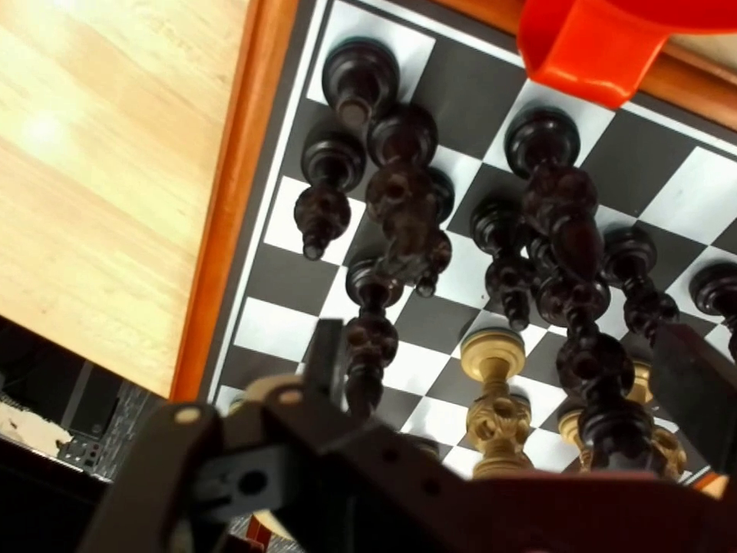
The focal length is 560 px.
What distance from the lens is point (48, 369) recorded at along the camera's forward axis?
4.856 feet

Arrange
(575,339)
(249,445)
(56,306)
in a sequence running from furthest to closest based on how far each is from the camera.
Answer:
(56,306) > (575,339) > (249,445)

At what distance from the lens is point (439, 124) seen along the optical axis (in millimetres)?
233

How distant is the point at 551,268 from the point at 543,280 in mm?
12

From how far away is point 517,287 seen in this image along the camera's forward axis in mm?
216

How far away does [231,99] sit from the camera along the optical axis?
0.794 ft

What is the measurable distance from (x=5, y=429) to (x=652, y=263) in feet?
4.800

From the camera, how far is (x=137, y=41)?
0.242 m

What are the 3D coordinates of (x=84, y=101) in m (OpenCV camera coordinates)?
(-0.128, -0.079, 0.262)

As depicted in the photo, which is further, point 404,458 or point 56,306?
point 56,306

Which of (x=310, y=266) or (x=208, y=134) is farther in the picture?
(x=310, y=266)

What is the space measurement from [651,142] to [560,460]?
9.23 inches

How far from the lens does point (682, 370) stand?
14.1 centimetres

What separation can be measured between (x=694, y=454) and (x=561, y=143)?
0.259 meters

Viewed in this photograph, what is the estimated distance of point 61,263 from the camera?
0.326 metres

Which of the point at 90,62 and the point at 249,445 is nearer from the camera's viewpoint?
the point at 249,445

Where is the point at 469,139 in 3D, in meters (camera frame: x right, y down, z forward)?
(0.043, -0.058, 0.235)

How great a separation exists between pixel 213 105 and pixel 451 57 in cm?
11.0

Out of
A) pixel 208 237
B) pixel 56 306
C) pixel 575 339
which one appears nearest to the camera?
pixel 575 339

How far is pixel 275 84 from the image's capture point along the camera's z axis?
234 millimetres

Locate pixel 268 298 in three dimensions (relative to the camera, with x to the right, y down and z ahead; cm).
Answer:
(-5.3, 1.2, 30.3)

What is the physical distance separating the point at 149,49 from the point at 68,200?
99 mm

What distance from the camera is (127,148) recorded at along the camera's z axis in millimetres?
275
